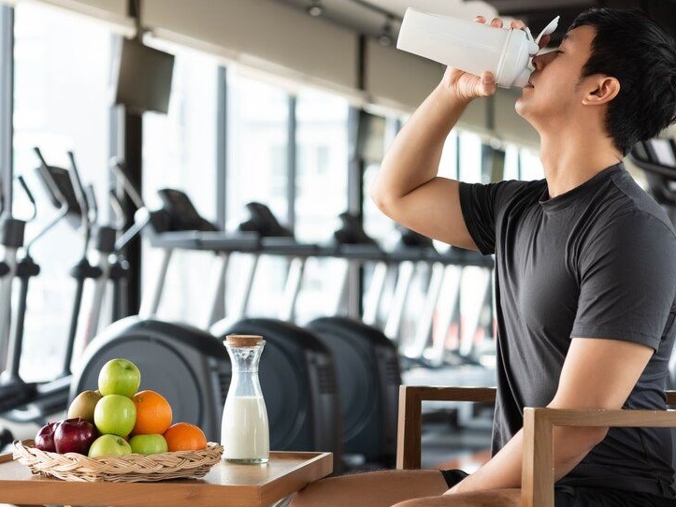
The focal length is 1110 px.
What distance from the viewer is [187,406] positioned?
10.1 ft

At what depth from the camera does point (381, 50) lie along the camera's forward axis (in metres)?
8.00

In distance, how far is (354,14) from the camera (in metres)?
7.46

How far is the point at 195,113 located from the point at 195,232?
1.79m

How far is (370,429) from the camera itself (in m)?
4.35

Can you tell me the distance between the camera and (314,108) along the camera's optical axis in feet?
25.4

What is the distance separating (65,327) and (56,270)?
0.28 m

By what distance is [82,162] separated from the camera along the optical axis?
18.0ft

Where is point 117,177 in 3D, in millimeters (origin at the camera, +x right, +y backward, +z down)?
(-1074, -5434, -371)

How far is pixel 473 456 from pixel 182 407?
254 cm

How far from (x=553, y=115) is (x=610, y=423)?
1.61 feet

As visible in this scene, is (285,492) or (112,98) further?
(112,98)

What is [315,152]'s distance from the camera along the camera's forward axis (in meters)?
7.76

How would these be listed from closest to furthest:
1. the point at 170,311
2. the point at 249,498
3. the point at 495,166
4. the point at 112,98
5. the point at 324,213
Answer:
the point at 249,498
the point at 112,98
the point at 170,311
the point at 324,213
the point at 495,166

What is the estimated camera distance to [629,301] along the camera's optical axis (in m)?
1.47

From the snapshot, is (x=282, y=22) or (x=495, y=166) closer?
(x=282, y=22)

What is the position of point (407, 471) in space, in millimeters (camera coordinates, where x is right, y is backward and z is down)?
(107, -1720, 338)

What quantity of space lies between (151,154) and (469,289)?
16.1 ft

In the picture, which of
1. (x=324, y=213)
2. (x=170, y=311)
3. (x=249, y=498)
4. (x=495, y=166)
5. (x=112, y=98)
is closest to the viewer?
(x=249, y=498)

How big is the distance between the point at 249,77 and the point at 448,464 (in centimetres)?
267

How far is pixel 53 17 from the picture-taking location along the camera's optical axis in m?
5.29

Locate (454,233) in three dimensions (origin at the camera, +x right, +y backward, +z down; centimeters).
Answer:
(20, -193, -3)

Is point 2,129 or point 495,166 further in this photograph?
point 495,166
